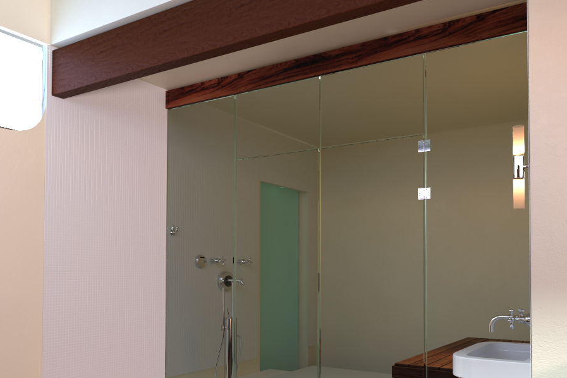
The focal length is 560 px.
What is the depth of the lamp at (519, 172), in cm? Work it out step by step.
Opposite edges: (518, 125), (519, 208)
True size ≈ 33.1 cm
Size in the image = √((519 − 518)² + (208 − 125)²) = 83 px
Distance from the camera = focal length × true size / size in the image = 560 × 33.1 / 83 = 223.3 cm
